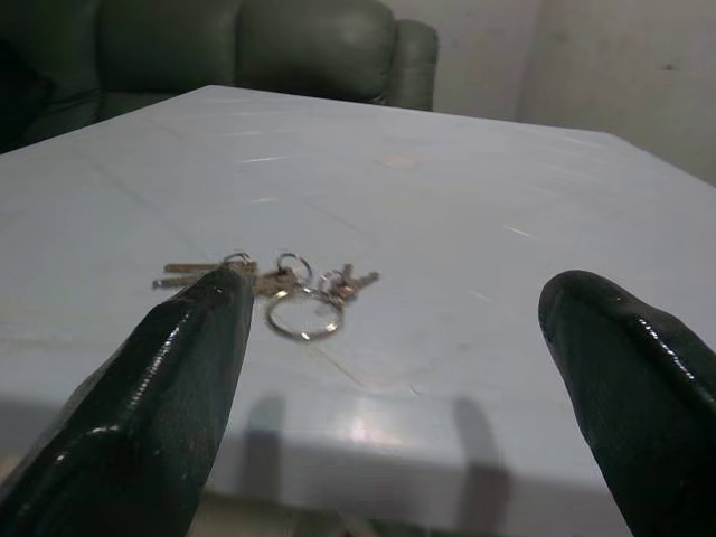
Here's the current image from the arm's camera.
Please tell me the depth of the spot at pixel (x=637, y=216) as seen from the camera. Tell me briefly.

The distance between the lens and the spot at pixel (x=637, y=216) is 17.0 inches.

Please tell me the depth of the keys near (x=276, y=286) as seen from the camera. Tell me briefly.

The distance between the lens and the keys near (x=276, y=286) is 10.2 inches.

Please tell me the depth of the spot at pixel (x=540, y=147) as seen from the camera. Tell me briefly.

The distance between the lens and the spot at pixel (x=540, y=147) is 27.2 inches.

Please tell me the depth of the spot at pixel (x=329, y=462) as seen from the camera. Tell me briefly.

The distance between the lens and the spot at pixel (x=329, y=462) is 7.2 inches.

